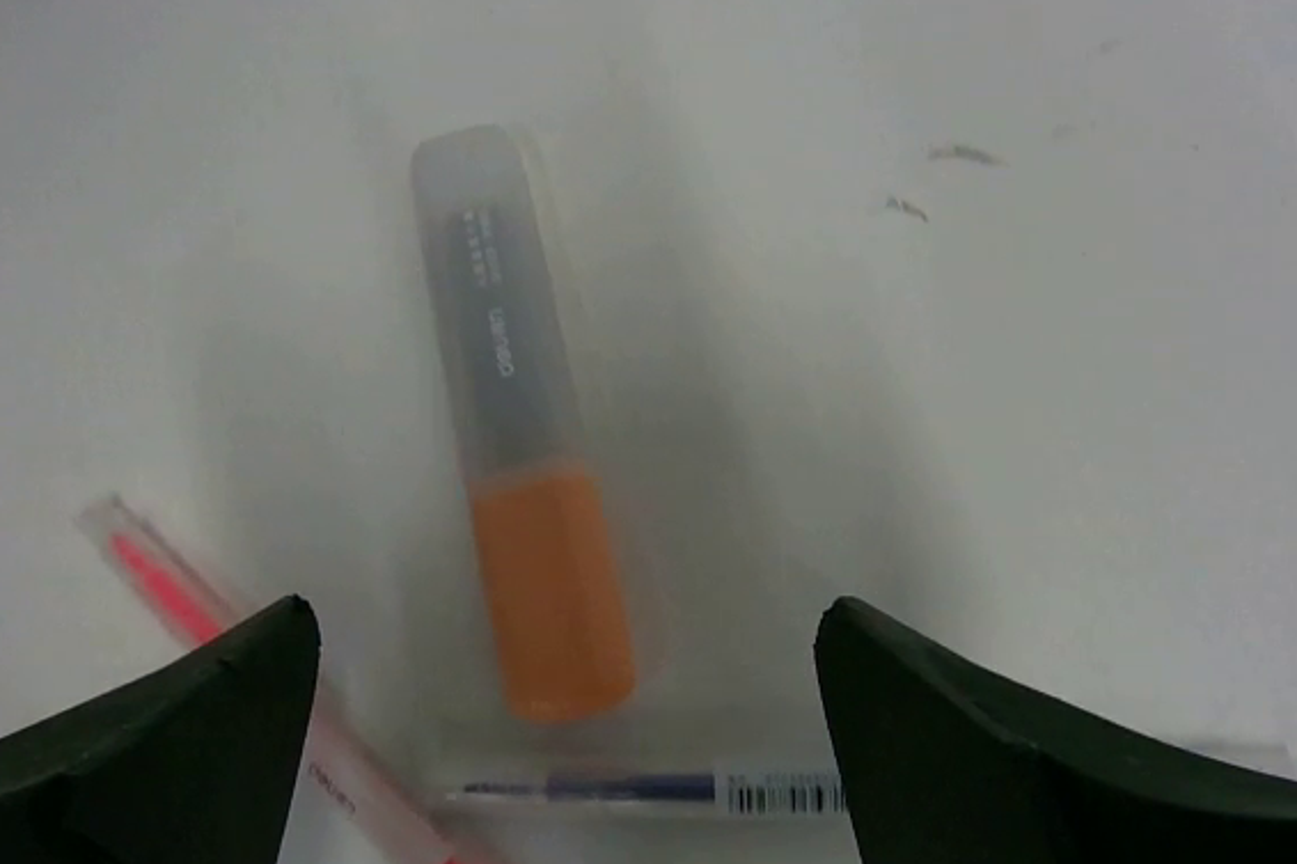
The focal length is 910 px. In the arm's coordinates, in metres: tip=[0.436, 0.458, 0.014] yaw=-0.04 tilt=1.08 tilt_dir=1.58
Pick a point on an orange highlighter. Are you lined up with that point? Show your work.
Orange highlighter: at (544, 539)
Going straight down, the gripper lands at: (571, 626)
Gap right in the picture ≈ -0.005 m
Gap up in the picture ≈ 0.015 m
Picture right, in the arm's axes = (cos(yaw), sin(yaw)) = (cos(-0.04), sin(-0.04)) = (0.999, -0.040)
Picture up, in the arm's axes = (-sin(yaw), cos(yaw)) = (0.040, 0.999)
Move = gap right × picture right + gap up × picture up = -0.005 × (0.999, -0.040) + 0.015 × (0.040, 0.999) = (-0.004, 0.015) m
Goal = tip + move = (0.436, 0.458) + (-0.004, 0.015) = (0.432, 0.473) m
Length of the move = √((-0.004)² + 0.015²) = 0.016 m
Lined up (within 0.02 m)? 0.016 < 0.02, so yes
